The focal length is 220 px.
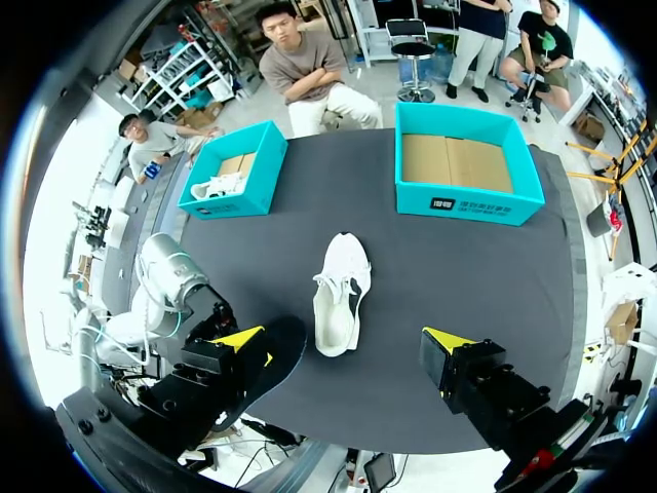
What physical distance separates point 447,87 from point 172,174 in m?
2.444

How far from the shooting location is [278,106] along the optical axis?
2.082 metres

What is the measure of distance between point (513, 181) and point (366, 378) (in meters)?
0.688

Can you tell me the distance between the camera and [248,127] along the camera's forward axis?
2.037 ft

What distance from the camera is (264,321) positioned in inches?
22.15

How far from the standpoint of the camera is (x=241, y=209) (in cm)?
62.5

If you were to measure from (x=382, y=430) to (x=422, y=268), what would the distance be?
0.438 m

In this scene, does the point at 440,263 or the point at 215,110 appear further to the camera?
the point at 215,110

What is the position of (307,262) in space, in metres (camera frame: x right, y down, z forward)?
(-0.101, 0.026, 0.577)

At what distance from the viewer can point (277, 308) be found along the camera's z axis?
1.850ft

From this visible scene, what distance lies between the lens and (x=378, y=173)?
1.955ft

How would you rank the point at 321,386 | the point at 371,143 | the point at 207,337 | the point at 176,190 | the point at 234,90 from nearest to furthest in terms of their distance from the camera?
the point at 207,337, the point at 321,386, the point at 371,143, the point at 176,190, the point at 234,90

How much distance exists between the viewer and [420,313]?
474 mm

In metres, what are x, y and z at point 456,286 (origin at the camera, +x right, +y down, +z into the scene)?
(0.269, 0.080, 0.468)

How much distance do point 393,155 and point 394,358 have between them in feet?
1.858

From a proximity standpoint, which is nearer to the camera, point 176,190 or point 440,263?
point 440,263

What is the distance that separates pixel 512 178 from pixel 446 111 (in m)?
0.282

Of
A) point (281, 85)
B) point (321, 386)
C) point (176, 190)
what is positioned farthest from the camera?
point (176, 190)

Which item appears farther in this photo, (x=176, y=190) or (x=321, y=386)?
(x=176, y=190)

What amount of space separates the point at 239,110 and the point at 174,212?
224.3cm

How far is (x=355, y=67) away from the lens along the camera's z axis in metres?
2.026

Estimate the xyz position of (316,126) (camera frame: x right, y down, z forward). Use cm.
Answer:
(-17.2, -77.2, 115.6)

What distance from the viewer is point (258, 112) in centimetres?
216.4
